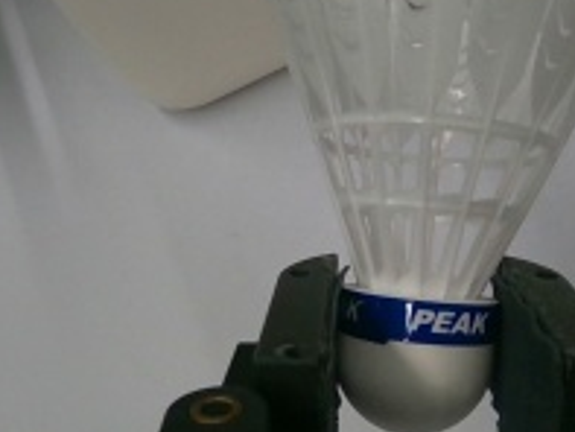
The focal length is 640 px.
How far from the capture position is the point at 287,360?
73 mm

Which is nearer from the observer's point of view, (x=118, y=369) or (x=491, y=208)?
(x=491, y=208)

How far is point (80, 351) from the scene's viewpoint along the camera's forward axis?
26.7 centimetres

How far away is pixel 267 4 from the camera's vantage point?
0.260 metres

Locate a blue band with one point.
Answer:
(421, 319)

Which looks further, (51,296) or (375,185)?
(51,296)

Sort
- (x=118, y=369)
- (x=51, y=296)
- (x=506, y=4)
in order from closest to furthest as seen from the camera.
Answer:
1. (x=506, y=4)
2. (x=118, y=369)
3. (x=51, y=296)

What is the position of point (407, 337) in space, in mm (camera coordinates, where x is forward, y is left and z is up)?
(85, -17, -17)

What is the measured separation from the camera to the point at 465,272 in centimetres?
8.4

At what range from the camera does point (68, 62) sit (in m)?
0.342

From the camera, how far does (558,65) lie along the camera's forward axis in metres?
0.076

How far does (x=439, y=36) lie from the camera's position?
0.076 m

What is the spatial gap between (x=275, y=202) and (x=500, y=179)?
0.647 ft

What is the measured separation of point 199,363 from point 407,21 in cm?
19.8

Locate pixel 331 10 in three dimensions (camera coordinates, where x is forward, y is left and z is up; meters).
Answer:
(0.080, -0.006, 0.025)

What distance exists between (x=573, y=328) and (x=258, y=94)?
0.803ft

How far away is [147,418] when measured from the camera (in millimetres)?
246

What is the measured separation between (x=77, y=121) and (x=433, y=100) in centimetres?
27.4

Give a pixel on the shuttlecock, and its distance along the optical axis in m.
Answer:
[450, 86], 0.078 m
